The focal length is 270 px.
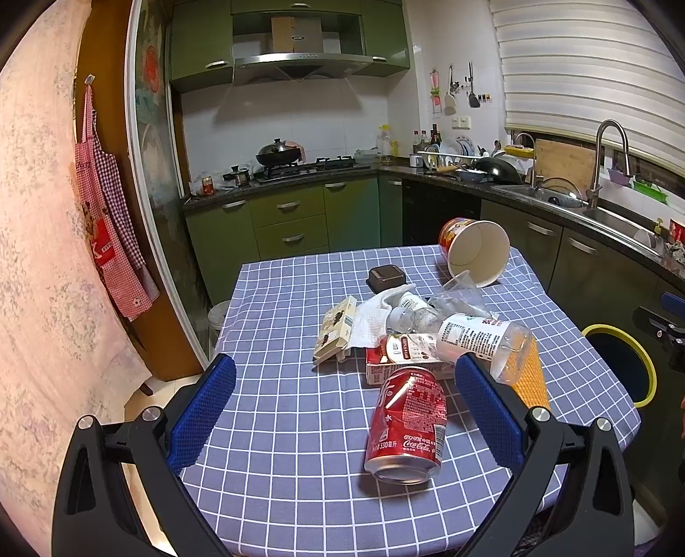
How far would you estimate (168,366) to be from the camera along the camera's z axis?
1.129 meters

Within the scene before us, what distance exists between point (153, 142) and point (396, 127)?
1.852 meters

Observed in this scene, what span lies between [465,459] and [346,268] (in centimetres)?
43.4

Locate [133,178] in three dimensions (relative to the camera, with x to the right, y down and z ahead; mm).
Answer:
(-774, -377, 725)

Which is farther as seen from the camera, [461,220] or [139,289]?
[139,289]

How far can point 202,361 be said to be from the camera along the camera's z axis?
115.6cm

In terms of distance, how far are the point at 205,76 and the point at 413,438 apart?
2.023 meters

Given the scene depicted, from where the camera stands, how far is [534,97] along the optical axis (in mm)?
975

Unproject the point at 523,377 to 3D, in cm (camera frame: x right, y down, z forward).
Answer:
(21.5, 11.7, 25.1)

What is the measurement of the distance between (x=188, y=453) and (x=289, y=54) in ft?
6.212

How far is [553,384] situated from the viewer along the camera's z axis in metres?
0.254

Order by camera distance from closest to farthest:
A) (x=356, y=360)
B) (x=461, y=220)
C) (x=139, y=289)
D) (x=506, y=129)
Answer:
(x=356, y=360), (x=461, y=220), (x=139, y=289), (x=506, y=129)

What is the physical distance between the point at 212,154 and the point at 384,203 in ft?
4.314

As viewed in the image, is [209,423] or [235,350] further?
[235,350]

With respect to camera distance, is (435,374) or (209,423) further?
(435,374)

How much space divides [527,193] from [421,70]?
1.342 meters

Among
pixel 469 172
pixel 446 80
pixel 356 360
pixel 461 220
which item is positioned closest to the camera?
pixel 356 360

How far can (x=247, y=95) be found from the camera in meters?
1.590

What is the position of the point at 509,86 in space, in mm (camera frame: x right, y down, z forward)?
(1026, -1186, 1088)

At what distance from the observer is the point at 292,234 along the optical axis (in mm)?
1667

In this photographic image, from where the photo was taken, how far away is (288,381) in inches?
12.77

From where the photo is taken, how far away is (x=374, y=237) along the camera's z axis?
1899mm

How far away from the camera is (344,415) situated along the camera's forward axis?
0.274m
